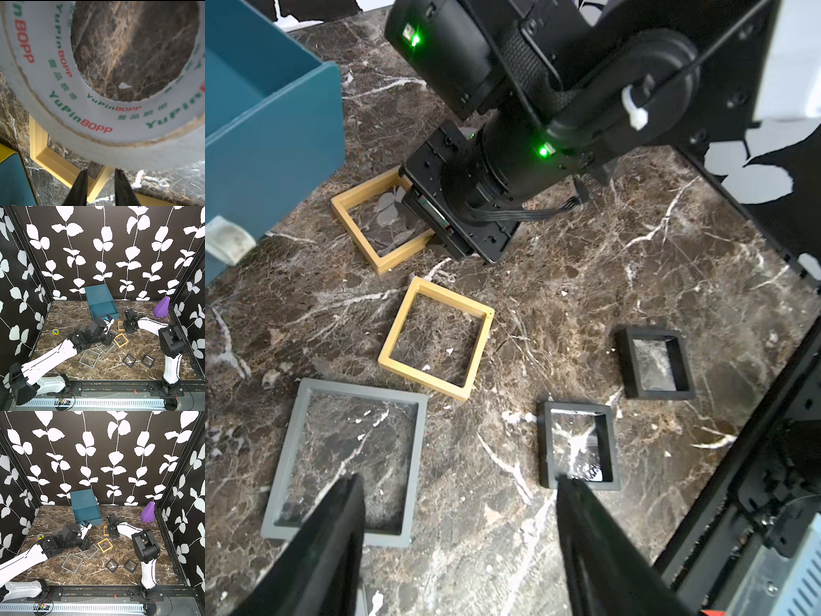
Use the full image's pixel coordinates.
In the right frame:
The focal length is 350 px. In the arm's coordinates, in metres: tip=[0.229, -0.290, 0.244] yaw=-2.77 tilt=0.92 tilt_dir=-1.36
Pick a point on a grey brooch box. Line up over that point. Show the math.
Grey brooch box: pixel (357, 442)
Going straight down, the gripper lands at: (415, 478)
Gap right in the picture ≈ -0.050 m
Gap up in the picture ≈ 0.027 m
Picture right, in the arm's axes = (cos(yaw), sin(yaw)) = (cos(-2.77), sin(-2.77)) = (-0.932, -0.363)
Picture up, in the arm's axes = (-sin(yaw), cos(yaw)) = (0.363, -0.932)
Move = gap right × picture right + gap up × picture up = -0.050 × (-0.932, -0.363) + 0.027 × (0.363, -0.932) = (0.056, -0.007) m
Target = tip + move = (0.229, -0.290) + (0.056, -0.007) = (0.285, -0.297) m
Length of the move = √(0.056² + (-0.007)²) = 0.056 m
Lined up to begin with (within 0.02 m)? 0.056 ≥ 0.02, so no
